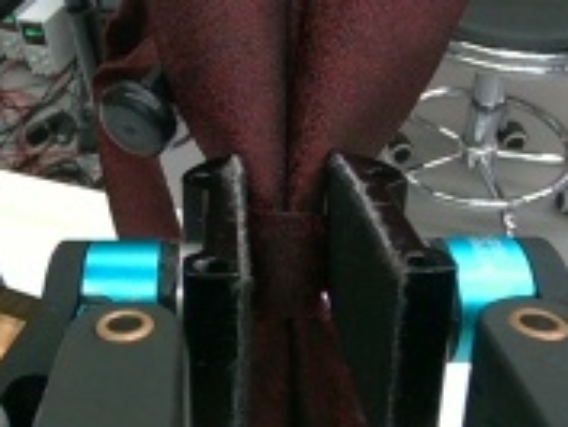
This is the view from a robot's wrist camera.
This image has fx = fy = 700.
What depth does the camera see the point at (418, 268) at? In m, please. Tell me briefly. 0.079m or so.
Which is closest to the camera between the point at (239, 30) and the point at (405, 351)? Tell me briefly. Looks like the point at (405, 351).
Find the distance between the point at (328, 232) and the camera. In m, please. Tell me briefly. Depth: 0.115m.
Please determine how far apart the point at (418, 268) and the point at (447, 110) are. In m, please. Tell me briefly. ~1.417m
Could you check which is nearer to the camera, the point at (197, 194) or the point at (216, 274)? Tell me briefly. The point at (216, 274).
